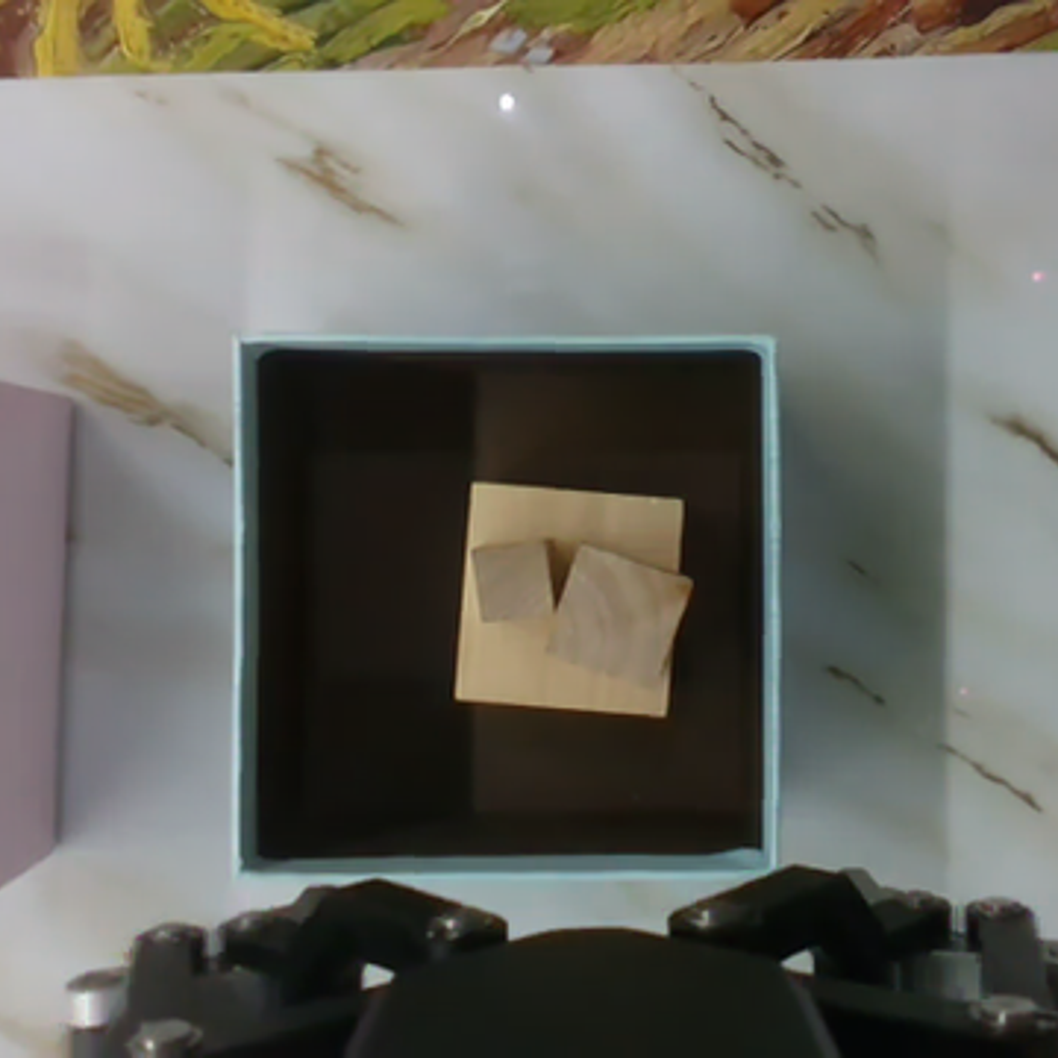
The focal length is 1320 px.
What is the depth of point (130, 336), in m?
0.42
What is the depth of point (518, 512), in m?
0.36
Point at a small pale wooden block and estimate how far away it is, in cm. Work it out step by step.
Position in the image: (506, 562)
Edges: (476, 586), (552, 577)
Size in pixels = √((552 - 476)² + (586 - 577)²) = 77 px
True size ≈ 2.0 cm
Distance from the camera = focal length · true size / size in pixels = 1320 · 2.0 / 77 = 34.3 cm
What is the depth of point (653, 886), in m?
0.42
